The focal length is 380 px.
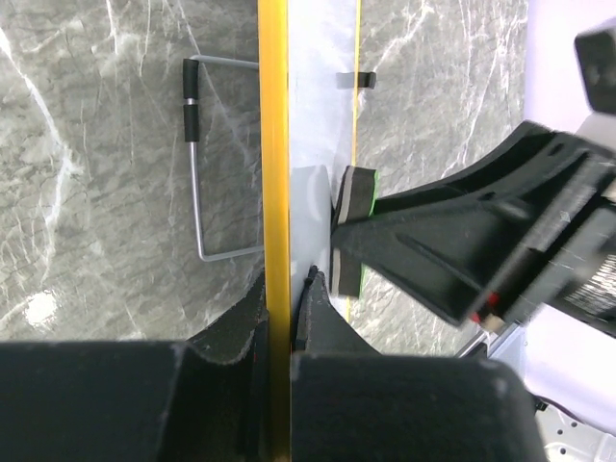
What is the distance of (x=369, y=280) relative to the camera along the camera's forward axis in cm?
44.1

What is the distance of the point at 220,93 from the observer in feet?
0.940

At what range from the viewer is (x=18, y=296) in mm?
233

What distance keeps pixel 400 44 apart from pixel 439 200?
0.907ft

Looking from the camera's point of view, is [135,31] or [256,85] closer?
[135,31]

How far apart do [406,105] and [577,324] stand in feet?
2.018

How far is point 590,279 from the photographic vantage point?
0.597 feet

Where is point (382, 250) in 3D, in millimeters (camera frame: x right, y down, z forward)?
(41, 9, 206)

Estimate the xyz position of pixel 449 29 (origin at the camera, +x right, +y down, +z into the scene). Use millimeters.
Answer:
(168, -241, 440)

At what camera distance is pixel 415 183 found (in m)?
0.459

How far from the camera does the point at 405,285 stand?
205mm

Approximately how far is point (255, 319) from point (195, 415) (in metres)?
0.051

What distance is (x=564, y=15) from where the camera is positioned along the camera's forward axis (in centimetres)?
56.2

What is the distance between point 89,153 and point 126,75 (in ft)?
0.186

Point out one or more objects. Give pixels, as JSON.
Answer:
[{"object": "bent wire stand", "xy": [194, 173]}]

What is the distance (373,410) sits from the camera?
0.032 meters

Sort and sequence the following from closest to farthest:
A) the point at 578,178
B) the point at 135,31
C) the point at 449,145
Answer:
1. the point at 578,178
2. the point at 135,31
3. the point at 449,145

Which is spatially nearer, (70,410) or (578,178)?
(70,410)
